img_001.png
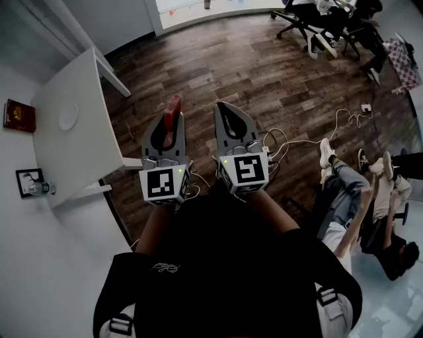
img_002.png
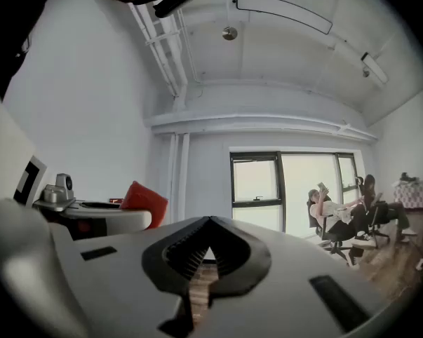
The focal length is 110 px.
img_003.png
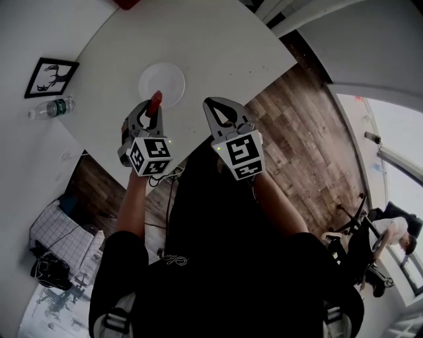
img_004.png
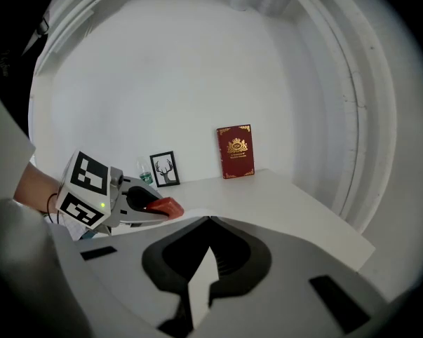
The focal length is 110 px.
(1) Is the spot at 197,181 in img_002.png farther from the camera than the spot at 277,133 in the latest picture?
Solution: yep
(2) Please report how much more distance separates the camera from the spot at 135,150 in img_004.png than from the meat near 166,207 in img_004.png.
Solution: 40 cm
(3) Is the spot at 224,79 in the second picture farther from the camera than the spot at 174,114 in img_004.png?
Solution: yep
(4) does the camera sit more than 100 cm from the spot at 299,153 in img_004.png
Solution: nope
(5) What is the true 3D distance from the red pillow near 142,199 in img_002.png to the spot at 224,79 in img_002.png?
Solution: 234 cm
